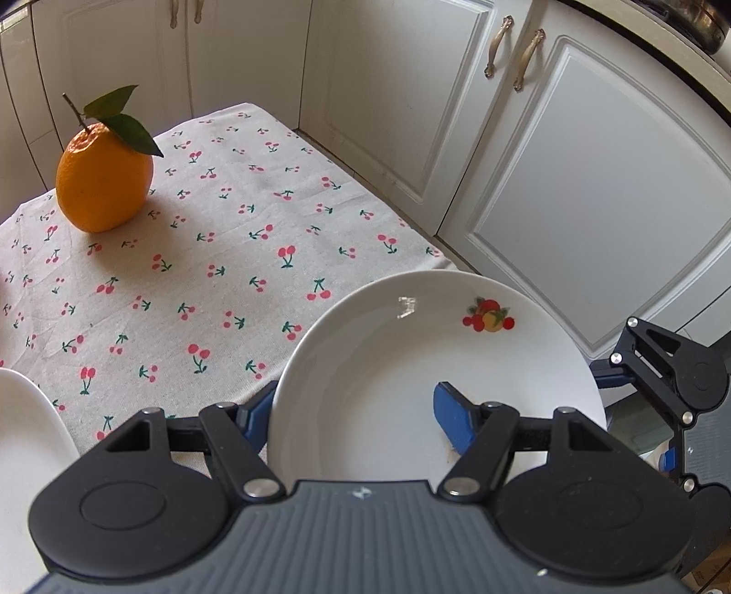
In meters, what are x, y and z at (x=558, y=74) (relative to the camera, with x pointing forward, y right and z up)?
(0.422, 0.348, 0.413)

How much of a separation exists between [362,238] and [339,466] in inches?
6.26

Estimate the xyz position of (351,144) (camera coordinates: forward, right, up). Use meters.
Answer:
(0.941, -0.032, 0.488)

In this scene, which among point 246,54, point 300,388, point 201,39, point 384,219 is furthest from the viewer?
point 246,54

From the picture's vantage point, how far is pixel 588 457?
0.061 meters

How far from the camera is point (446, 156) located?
71.6cm

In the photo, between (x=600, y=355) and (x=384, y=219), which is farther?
(x=600, y=355)

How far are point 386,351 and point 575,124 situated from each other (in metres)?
0.587

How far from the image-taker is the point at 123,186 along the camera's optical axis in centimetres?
18.0

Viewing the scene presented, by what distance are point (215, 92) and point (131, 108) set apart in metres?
0.252

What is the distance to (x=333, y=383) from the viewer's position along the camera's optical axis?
0.151m

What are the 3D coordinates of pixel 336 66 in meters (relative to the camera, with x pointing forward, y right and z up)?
(0.794, -0.073, 0.689)

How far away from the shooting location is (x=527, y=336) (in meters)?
0.176

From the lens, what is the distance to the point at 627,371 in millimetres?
155

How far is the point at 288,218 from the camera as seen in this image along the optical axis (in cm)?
23.0

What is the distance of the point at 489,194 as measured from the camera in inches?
27.47

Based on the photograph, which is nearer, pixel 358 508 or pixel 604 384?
pixel 358 508

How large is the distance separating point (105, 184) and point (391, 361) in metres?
0.215

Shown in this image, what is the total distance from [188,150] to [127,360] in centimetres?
21.1

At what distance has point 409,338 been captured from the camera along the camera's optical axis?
17.1 cm

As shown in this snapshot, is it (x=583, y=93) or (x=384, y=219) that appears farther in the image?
(x=583, y=93)

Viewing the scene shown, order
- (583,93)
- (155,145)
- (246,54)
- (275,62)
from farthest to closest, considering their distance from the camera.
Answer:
(275,62) > (246,54) > (583,93) > (155,145)
